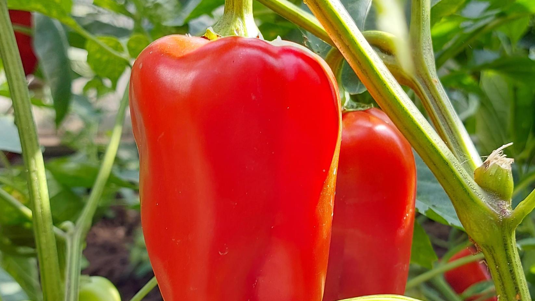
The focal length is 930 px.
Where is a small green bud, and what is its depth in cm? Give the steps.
Pixel: (497, 174)
Endpoints: (494, 150), (502, 199)
Size in the image = √((502 − 494)² + (199 − 150)²) = 50 px
True size ≈ 1.6 cm
Depth = focal length × true size / size in the image = 930 × 1.6 / 50 = 29.8 cm
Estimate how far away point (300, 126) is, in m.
0.31
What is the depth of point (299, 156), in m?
0.31
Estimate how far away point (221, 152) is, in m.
0.30
